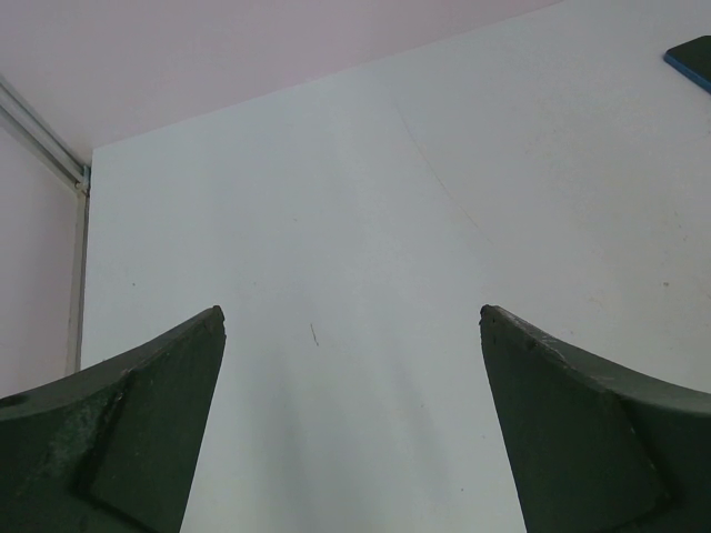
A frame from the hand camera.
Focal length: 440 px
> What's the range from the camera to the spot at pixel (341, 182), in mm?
524 millimetres.
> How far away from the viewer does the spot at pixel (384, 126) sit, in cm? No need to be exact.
56 centimetres.
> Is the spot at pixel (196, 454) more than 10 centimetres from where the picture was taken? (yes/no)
Yes.
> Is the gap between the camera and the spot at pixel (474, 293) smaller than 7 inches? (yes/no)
No.
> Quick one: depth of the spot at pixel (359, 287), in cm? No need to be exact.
45 centimetres.
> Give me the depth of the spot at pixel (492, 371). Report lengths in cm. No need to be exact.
14 centimetres.
